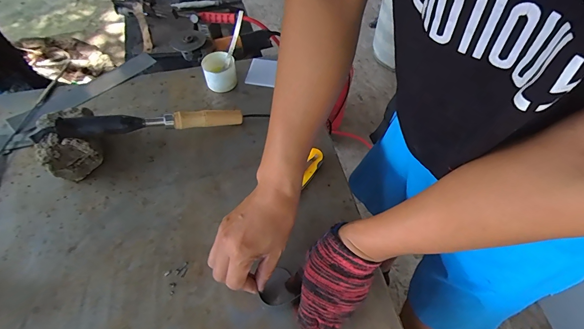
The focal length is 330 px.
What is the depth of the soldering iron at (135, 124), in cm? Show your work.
Opposite edges: (30, 135), (243, 119)
Actual size parallel to the image plane ≈ 36.5 cm
Size in the image = sqrt((243 - 30)^2 + (135 - 119)^2) = 214 px
Depth = focal length * actual size / size in the image = 330 * 36.5 / 214 = 56.3 cm
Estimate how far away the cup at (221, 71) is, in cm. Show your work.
Opposite edges: (219, 51), (219, 92)
Actual size parallel to the image plane ≈ 8.5 cm
Size in the image = 92 - 51 = 41 px
Depth = focal length * actual size / size in the image = 330 * 8.5 / 41 = 68.4 cm
